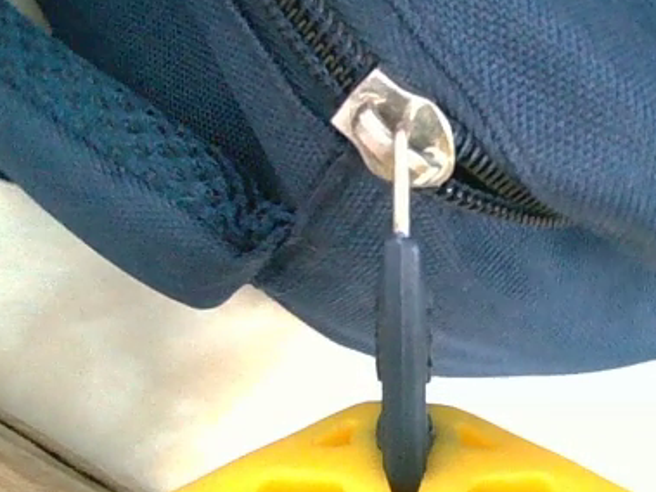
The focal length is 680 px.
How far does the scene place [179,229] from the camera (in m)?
0.10

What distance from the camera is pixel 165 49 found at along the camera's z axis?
0.345ft

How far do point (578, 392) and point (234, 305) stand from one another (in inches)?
3.20

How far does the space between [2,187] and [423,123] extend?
0.354 feet

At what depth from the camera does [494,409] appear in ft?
0.51

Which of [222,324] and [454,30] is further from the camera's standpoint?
[222,324]

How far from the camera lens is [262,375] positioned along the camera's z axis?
5.83 inches

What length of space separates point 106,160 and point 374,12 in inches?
1.91

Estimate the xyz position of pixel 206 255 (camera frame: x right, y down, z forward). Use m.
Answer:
(-0.018, 0.001, 0.104)

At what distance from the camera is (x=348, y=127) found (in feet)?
0.27

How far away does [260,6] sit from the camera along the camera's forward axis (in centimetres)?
8.6

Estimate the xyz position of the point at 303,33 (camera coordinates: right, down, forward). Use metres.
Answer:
(-0.003, -0.026, 0.083)

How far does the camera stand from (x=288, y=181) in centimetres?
9.8

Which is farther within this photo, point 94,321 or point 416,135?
point 94,321

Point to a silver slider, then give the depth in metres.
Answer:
(397, 135), 0.079 metres

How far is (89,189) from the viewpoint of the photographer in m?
0.10

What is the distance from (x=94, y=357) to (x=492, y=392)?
3.37 inches

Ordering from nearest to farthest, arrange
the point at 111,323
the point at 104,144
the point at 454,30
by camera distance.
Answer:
the point at 454,30 → the point at 104,144 → the point at 111,323
